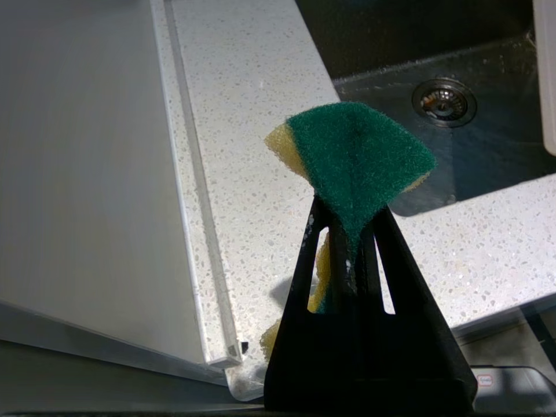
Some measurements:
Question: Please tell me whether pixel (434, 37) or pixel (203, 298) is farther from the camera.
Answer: pixel (434, 37)

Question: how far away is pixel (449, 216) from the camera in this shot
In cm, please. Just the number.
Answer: 31.4

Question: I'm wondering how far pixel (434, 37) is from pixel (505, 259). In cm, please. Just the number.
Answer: 54.3

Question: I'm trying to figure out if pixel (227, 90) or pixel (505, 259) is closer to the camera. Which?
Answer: pixel (505, 259)

